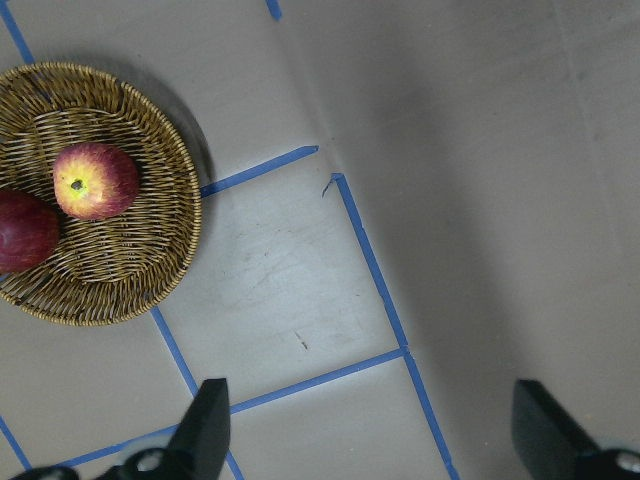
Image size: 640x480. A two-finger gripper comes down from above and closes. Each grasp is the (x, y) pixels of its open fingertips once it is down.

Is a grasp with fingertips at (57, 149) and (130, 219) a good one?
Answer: Yes

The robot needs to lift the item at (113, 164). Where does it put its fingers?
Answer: [[92, 221], [103, 135]]

